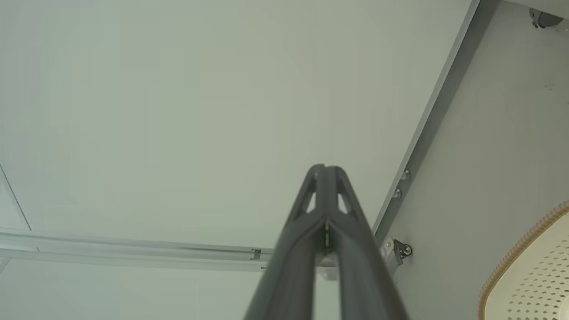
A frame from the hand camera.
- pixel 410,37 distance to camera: 0.684 m.
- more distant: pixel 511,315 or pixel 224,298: Pixel 224,298.
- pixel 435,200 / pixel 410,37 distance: 0.456 m.
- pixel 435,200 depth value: 0.833 m.
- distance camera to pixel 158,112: 0.812 m.
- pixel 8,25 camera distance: 0.688 m.
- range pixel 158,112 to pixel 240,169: 0.267 m.
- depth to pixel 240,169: 0.919 m.
